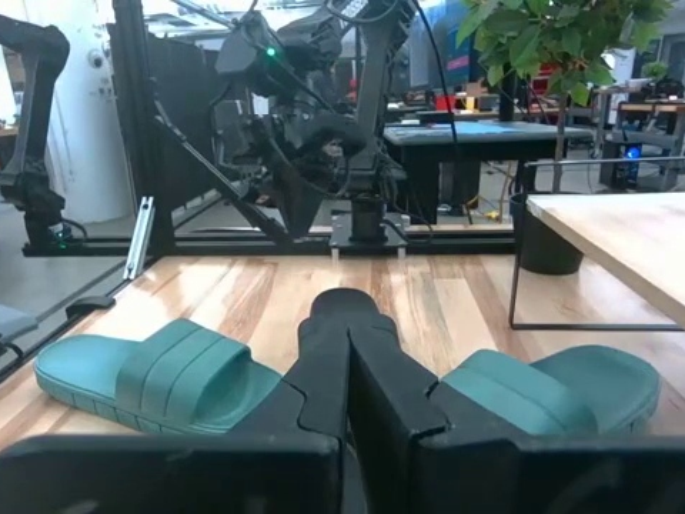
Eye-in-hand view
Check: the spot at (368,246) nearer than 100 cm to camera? Yes
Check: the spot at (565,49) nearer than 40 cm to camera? No
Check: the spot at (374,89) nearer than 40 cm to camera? No
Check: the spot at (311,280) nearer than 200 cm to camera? Yes
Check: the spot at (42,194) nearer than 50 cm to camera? No
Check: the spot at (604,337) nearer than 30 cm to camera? No
